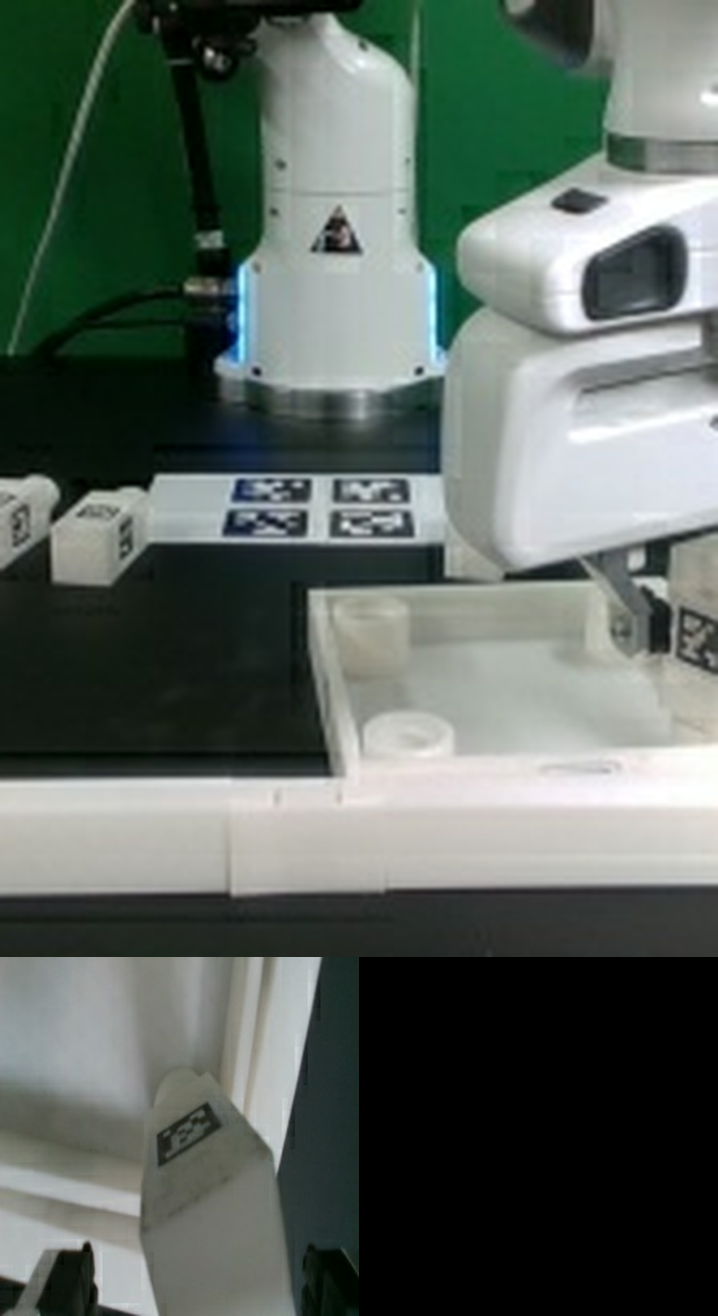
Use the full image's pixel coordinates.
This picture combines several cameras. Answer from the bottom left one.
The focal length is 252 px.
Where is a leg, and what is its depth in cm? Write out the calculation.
Position in the image: (205, 1198)
Edge pixels: (141, 1205), (276, 1187)
Size in pixels = √((276 − 141)² + (1205 − 1187)²) = 136 px
Physical size ≈ 3.1 cm
Distance from the camera = focal length × physical size / size in pixels = 252 × 3.1 / 136 = 5.7 cm
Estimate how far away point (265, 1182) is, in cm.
5.5
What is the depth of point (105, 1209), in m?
0.121
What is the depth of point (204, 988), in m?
0.131
